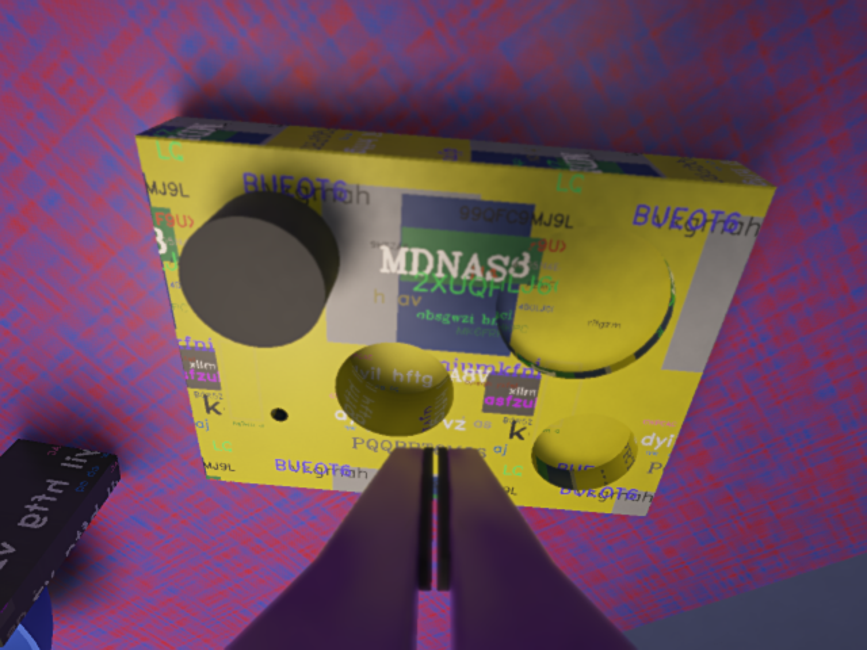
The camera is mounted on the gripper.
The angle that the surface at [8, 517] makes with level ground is 90°.
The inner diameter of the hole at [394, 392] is 0.03 meters.
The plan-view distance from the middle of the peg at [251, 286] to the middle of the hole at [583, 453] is 0.11 meters.
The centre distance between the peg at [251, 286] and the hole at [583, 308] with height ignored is 0.08 meters.
